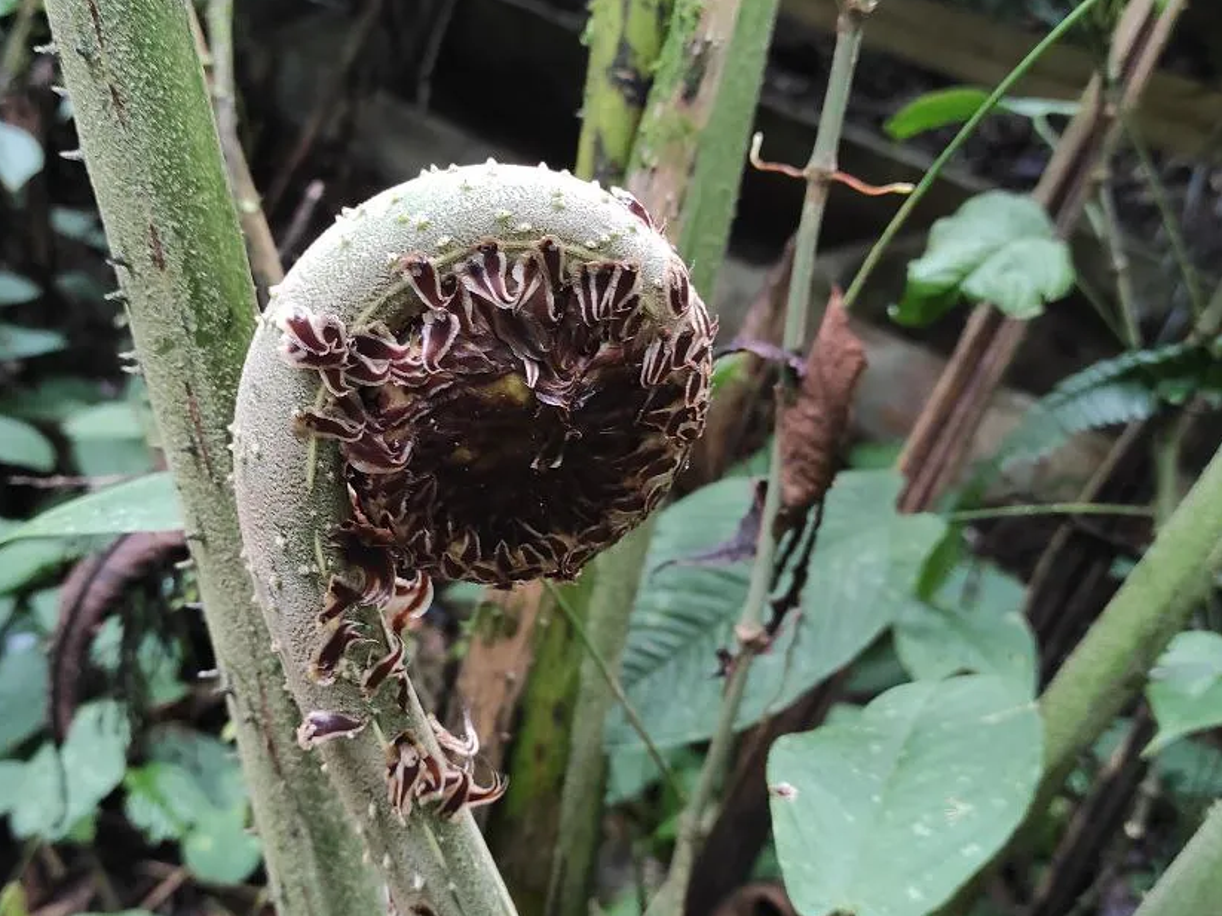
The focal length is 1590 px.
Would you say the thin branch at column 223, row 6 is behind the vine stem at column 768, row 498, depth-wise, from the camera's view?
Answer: yes
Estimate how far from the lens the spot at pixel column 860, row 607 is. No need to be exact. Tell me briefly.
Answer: Depth: 415 mm.
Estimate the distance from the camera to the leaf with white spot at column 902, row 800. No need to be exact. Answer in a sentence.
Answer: It's about 310 mm away.
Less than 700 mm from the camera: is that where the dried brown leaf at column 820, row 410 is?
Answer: yes
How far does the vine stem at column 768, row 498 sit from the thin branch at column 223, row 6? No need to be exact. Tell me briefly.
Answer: 189 mm or so.
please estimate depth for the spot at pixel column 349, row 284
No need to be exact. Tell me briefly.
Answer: Close to 226 mm.
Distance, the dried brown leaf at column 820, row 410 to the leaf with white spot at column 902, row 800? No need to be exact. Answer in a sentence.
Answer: I'd say 78 mm.
